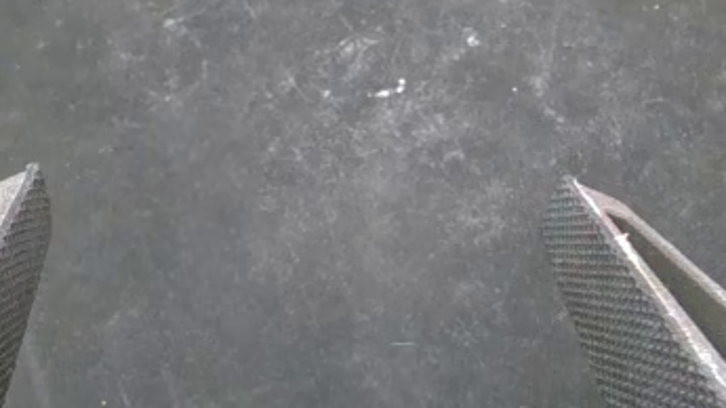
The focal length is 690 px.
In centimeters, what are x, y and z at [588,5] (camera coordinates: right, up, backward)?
(8.4, 7.5, -28.0)

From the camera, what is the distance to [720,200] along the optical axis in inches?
9.51

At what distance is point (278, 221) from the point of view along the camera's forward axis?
256 mm

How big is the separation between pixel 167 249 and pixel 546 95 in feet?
0.499

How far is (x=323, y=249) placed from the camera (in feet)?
0.819

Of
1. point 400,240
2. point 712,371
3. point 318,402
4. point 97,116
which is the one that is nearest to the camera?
point 712,371

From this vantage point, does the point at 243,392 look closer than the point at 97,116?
Yes

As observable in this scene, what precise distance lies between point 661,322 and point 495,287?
0.133m

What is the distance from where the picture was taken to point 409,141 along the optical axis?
0.866 ft

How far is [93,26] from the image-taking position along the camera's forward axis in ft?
1.022

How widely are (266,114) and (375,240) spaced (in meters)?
0.072

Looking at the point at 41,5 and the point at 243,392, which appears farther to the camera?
the point at 41,5

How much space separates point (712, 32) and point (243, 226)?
0.182 metres

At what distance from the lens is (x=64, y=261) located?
0.259 m

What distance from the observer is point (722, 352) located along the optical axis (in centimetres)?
10.5

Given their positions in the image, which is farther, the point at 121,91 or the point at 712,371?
the point at 121,91

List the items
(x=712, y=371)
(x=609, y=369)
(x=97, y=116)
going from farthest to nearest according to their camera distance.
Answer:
(x=97, y=116), (x=609, y=369), (x=712, y=371)

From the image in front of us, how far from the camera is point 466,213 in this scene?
0.249 meters

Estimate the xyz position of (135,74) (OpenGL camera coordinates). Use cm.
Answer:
(-10.1, 5.8, -29.6)

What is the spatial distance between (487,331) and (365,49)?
12.4cm

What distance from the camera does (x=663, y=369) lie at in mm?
104

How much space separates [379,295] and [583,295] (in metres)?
0.116

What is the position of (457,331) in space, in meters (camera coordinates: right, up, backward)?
(0.030, -0.042, -0.232)
